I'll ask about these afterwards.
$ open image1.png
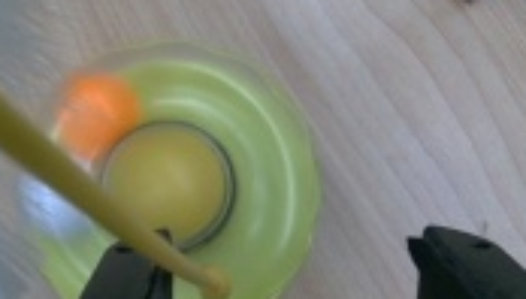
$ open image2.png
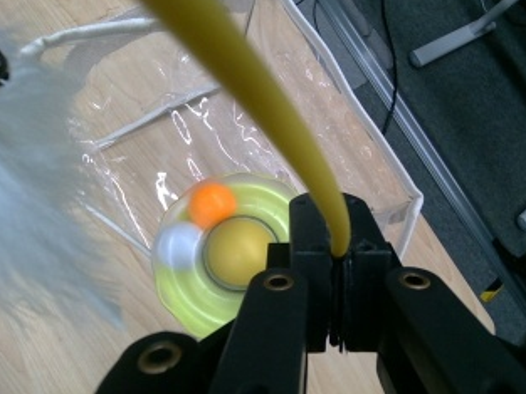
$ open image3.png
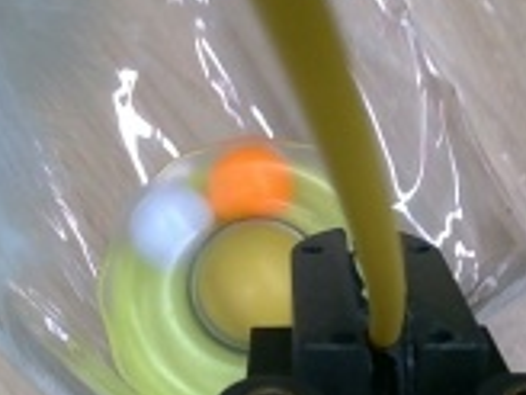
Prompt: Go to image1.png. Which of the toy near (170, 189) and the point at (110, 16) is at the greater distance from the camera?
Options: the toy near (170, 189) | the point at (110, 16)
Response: the point at (110, 16)

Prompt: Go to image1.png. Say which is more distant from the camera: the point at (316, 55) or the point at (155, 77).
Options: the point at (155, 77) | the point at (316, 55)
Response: the point at (316, 55)

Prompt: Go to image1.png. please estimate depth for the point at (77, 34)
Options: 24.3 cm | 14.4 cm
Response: 24.3 cm

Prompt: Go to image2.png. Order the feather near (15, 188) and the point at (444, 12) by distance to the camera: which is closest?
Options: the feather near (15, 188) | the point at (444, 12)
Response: the feather near (15, 188)

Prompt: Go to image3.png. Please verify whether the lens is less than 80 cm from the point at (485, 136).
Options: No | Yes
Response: Yes

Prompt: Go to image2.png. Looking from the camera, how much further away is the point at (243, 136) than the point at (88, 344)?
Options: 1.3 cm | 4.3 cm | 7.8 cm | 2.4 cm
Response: 7.8 cm

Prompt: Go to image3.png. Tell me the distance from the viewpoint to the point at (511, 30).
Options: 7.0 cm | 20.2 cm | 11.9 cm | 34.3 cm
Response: 34.3 cm

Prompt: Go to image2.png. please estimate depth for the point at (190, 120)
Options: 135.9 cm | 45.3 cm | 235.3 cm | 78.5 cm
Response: 45.3 cm

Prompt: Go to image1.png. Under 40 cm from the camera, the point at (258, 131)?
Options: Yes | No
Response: Yes

